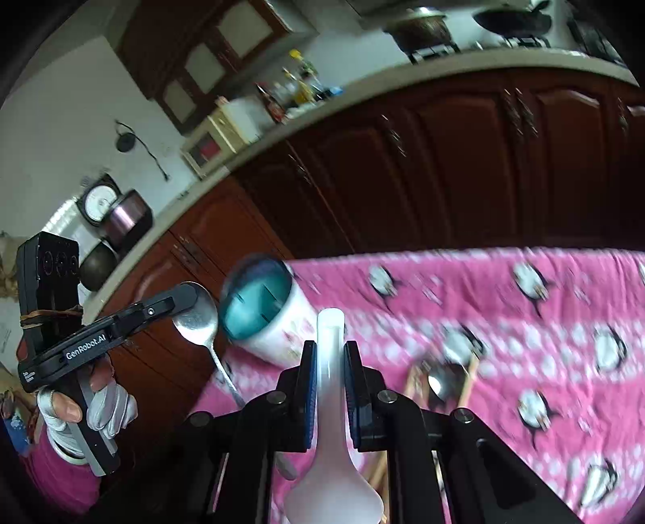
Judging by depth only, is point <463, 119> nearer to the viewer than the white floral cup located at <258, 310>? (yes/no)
no

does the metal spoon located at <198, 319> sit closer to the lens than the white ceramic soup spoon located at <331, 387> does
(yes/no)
no

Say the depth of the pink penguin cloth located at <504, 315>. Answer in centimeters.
Close to 22.1 centimeters.

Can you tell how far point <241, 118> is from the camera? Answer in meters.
1.070 meters or so.

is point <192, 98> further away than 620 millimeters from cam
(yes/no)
yes

